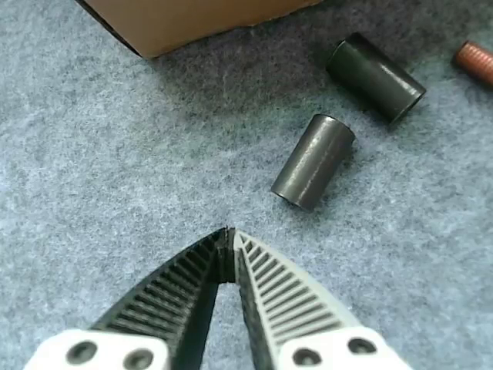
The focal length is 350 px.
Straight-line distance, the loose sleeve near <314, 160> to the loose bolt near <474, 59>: 6.6 cm.
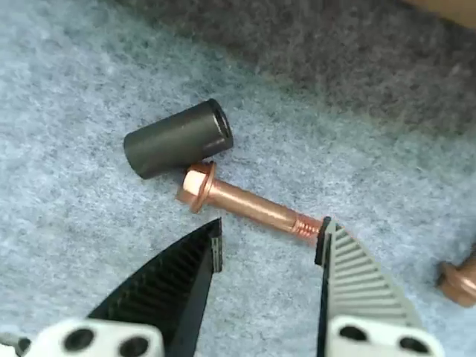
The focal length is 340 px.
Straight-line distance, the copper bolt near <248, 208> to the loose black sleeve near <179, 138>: 3.7 cm.
